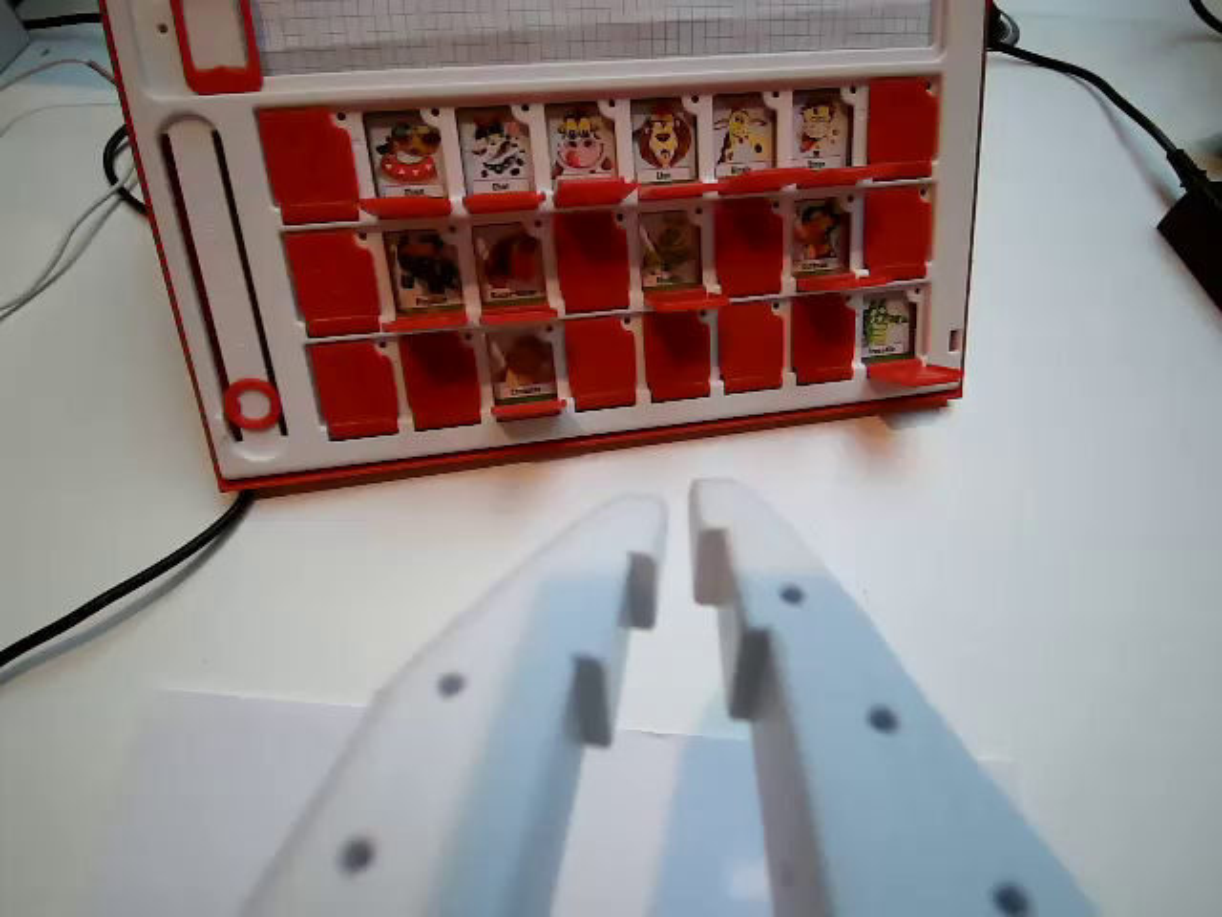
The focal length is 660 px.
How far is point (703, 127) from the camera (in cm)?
24.8
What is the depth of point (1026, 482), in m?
0.279
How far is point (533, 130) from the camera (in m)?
0.238
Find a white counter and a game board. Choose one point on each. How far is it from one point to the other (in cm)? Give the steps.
White counter: at (1070, 553), depth ≈ 26.2 cm
Game board: at (573, 249), depth ≈ 25.0 cm
Offset across the image ≈ 22.8 cm
Depth offset = 26.2 − 25.0 = 1.2 cm
Total distance = √(offset across the image² + depth offset²) = √(22.8² + 1.2²) = 22.8 cm
